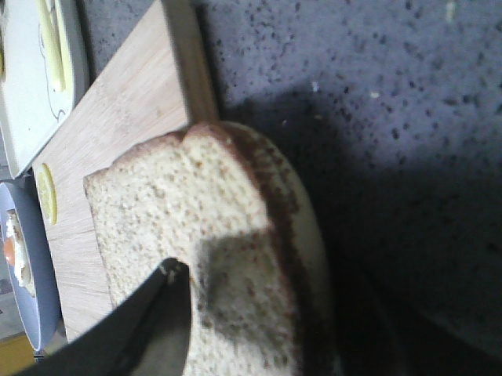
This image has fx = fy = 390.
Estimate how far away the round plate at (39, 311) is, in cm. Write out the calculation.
Actual size ≈ 19.9 cm
Edges: (14, 185), (46, 345)
Size in the image = √((46 - 14)² + (345 - 185)²) = 163 px
Depth = focal length × actual size / size in the image = 390 × 19.9 / 163 = 47.6 cm
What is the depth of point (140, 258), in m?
0.164
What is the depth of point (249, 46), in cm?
14.5
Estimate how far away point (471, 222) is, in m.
0.092
